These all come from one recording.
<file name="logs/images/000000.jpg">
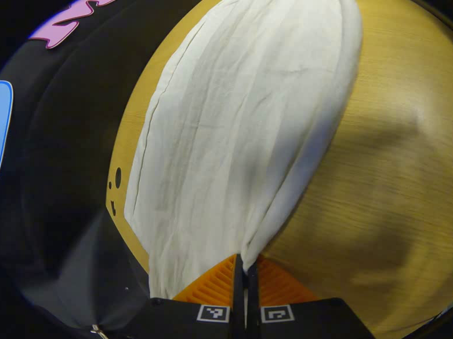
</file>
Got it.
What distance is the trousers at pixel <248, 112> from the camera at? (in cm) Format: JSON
{"answer_cm": 15.7}
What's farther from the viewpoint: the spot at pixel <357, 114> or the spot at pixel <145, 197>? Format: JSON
{"answer": "spot at pixel <145, 197>"}
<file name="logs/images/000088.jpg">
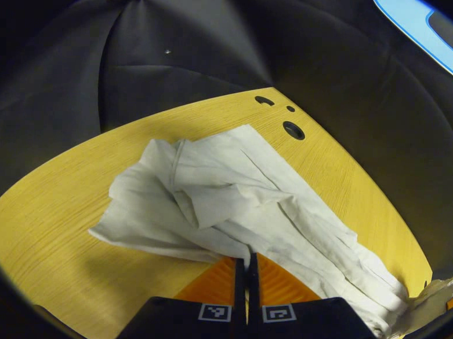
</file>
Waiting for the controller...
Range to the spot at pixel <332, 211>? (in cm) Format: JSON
{"answer_cm": 25.7}
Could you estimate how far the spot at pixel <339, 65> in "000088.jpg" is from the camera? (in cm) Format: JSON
{"answer_cm": 26.8}
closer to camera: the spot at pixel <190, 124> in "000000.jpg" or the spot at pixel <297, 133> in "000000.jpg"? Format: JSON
{"answer": "spot at pixel <297, 133> in \"000000.jpg\""}
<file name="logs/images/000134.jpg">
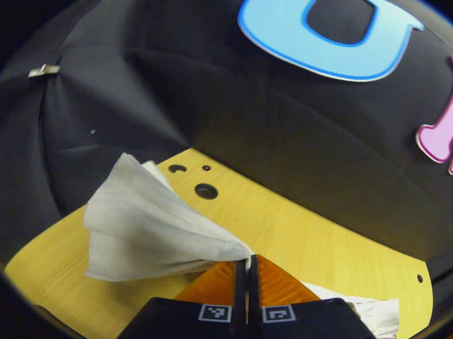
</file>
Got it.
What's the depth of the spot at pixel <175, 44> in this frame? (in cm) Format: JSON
{"answer_cm": 30.9}
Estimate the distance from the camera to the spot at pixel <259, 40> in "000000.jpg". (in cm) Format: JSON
{"answer_cm": 15.8}
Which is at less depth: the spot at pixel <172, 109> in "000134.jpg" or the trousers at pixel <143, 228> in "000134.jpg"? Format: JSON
{"answer": "trousers at pixel <143, 228> in \"000134.jpg\""}
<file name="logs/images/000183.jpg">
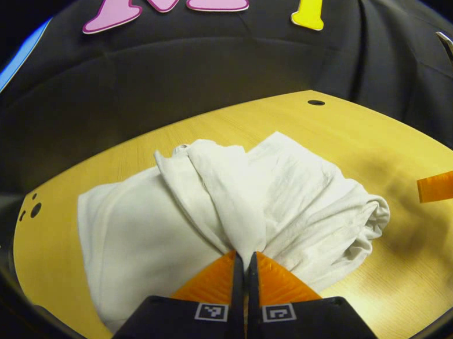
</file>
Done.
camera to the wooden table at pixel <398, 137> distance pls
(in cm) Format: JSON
{"answer_cm": 31.1}
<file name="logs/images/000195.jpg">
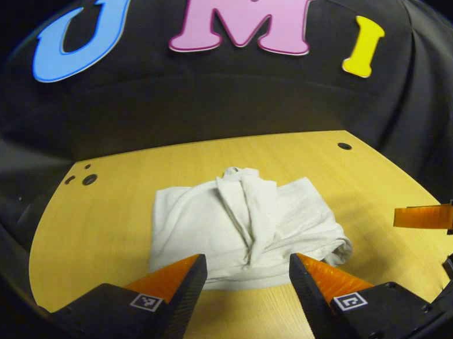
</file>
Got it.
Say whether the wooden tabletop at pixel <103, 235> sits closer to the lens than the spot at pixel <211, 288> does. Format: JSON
{"answer": false}
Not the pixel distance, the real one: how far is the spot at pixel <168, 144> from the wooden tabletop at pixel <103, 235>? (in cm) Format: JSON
{"answer_cm": 36.9}
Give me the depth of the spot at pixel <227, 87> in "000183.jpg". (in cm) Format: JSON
{"answer_cm": 45.4}
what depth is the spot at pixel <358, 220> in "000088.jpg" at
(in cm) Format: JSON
{"answer_cm": 27.0}
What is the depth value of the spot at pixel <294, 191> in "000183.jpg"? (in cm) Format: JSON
{"answer_cm": 15.6}
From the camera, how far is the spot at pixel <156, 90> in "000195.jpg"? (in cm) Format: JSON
{"answer_cm": 40.8}
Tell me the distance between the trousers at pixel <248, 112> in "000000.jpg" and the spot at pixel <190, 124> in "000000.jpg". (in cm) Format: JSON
{"answer_cm": 8.6}
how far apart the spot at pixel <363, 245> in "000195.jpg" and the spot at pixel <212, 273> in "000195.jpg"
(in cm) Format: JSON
{"answer_cm": 28.1}
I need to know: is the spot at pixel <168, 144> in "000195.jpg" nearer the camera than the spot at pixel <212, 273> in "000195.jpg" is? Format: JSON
{"answer": false}
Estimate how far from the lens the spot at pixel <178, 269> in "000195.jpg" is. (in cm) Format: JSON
{"answer_cm": 11.2}
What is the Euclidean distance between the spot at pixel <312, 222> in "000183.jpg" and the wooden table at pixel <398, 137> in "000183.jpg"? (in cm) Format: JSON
{"answer_cm": 43.4}
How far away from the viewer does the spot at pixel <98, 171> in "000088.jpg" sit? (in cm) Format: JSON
{"answer_cm": 17.0}
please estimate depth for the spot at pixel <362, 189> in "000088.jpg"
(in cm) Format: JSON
{"answer_cm": 33.6}
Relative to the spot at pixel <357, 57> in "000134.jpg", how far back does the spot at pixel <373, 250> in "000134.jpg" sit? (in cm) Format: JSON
{"answer_cm": 19.3}
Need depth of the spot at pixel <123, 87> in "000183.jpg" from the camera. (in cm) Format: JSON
{"answer_cm": 32.2}
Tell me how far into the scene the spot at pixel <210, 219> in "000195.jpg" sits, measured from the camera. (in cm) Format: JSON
{"answer_cm": 26.7}
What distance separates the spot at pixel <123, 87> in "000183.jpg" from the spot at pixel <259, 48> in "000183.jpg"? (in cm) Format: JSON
{"answer_cm": 35.3}
